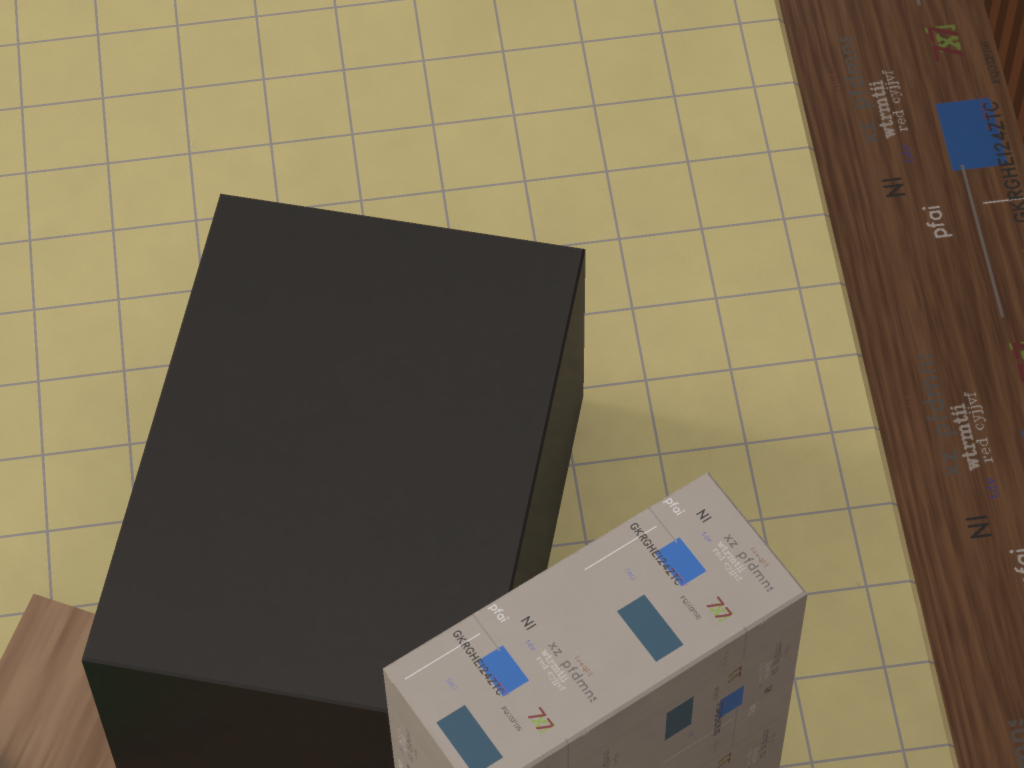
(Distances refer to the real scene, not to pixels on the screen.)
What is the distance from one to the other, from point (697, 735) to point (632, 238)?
11.22 inches

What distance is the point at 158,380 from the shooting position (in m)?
0.939

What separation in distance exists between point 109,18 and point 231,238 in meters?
0.187

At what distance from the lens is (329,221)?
0.864 m

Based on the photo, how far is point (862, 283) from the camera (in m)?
1.927

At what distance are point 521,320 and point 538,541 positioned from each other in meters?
0.066

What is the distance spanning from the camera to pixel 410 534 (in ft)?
2.652

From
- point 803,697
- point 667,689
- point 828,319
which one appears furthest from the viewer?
point 828,319

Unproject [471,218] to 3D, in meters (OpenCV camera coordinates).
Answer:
(-0.014, -0.056, 0.970)

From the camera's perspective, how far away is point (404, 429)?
2.710 ft

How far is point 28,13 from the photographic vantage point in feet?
3.340

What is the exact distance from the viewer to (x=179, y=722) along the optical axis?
2.671ft

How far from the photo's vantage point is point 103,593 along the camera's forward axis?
31.49 inches

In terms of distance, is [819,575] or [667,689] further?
[819,575]

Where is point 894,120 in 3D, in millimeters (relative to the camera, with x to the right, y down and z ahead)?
(264, -182, 1996)

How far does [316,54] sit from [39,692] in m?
0.256

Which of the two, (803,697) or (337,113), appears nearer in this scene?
(803,697)
